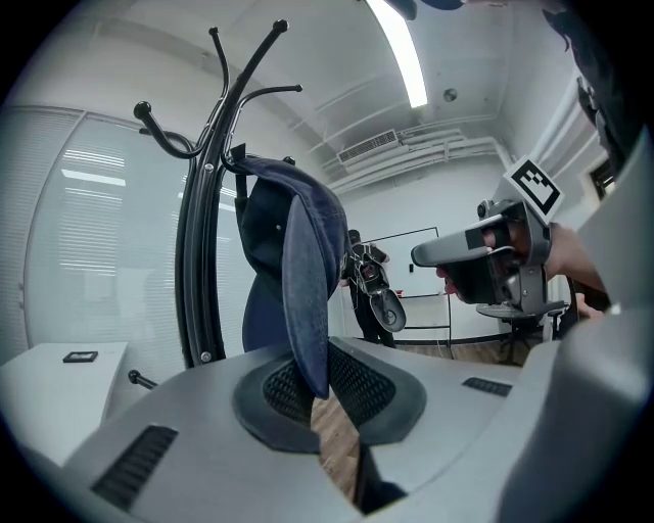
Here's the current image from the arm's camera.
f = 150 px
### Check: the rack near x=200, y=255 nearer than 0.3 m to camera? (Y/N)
Y

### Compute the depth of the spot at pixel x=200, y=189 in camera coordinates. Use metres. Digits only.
0.161

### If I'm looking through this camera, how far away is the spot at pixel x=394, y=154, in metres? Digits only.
1.870

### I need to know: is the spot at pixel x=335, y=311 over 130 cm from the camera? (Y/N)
Y

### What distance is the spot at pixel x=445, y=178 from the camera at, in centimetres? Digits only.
188.2

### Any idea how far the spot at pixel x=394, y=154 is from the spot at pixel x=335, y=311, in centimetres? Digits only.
253.4

